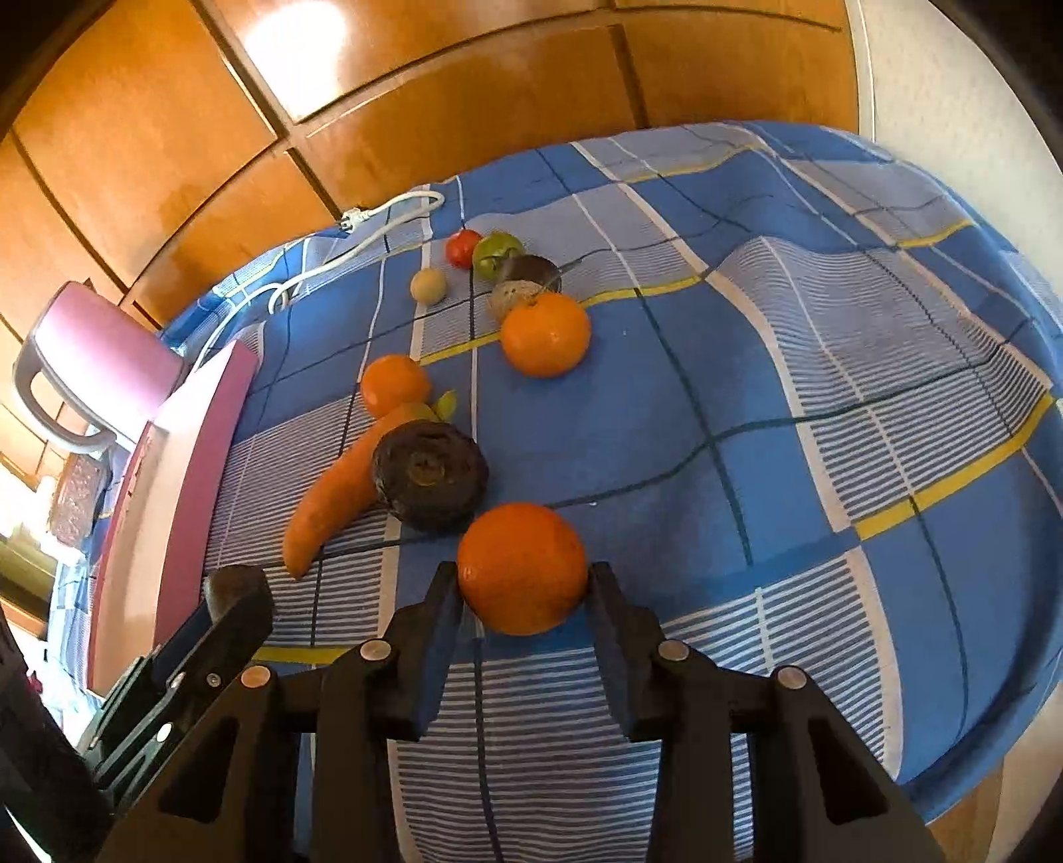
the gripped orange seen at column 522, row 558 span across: 3.5 cm
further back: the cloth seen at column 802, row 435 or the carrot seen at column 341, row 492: the carrot
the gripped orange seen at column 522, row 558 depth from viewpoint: 10.3 cm
